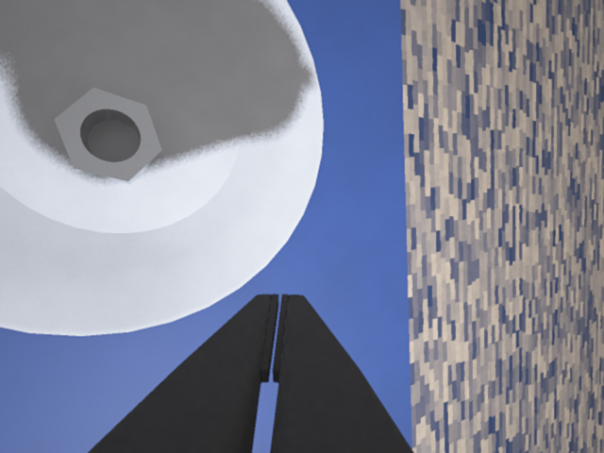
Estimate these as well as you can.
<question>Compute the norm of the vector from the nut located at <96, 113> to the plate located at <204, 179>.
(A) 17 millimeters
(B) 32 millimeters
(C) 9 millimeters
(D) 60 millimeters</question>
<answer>(D) 60 millimeters</answer>
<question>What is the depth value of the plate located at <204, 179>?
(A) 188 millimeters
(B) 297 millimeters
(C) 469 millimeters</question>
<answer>(A) 188 millimeters</answer>
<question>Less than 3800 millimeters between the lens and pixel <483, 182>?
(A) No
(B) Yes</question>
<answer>(B) Yes</answer>
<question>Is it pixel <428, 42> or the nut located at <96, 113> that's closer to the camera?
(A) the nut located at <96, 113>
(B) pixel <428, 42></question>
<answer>(A) the nut located at <96, 113></answer>
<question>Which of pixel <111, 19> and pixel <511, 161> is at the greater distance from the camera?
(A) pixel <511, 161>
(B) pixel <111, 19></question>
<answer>(A) pixel <511, 161></answer>
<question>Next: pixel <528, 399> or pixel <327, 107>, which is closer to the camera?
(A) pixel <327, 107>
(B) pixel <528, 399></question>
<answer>(A) pixel <327, 107></answer>
